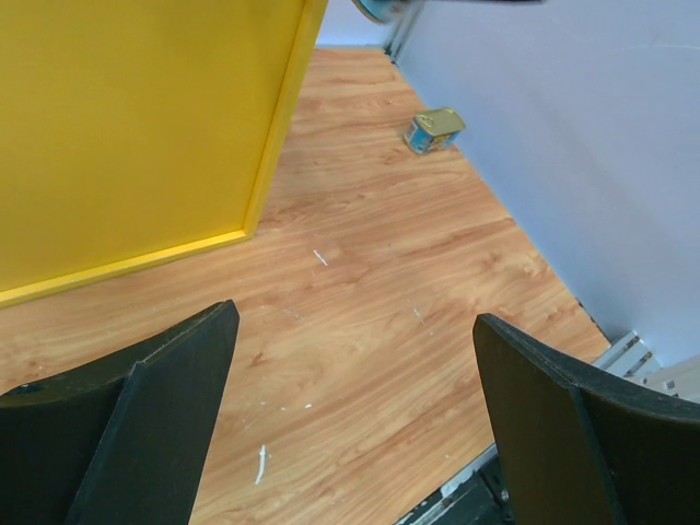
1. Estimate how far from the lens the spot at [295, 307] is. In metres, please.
0.493
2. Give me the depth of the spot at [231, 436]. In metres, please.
0.398
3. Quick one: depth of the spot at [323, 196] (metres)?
0.602
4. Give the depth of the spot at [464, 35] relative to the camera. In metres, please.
0.789
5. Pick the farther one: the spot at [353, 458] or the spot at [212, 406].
spot at [353, 458]
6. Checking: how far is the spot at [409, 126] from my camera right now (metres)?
0.722
